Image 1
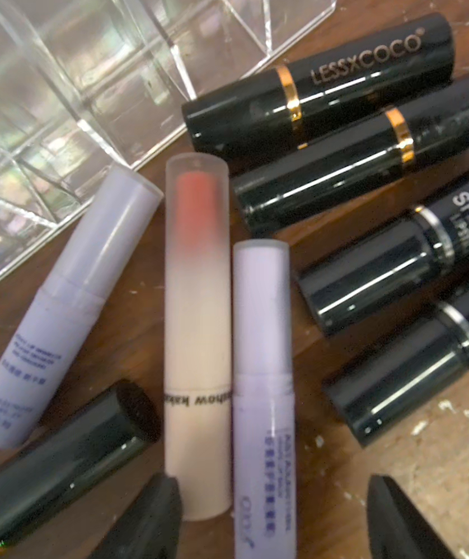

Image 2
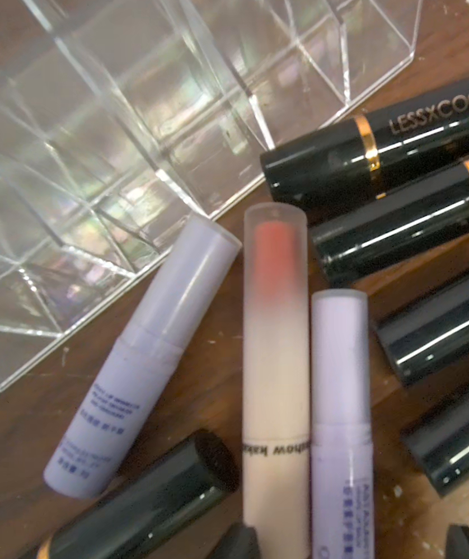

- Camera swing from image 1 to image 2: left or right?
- Left
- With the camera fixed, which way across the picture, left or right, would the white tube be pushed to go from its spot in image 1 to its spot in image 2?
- Right
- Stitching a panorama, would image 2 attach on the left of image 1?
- Yes
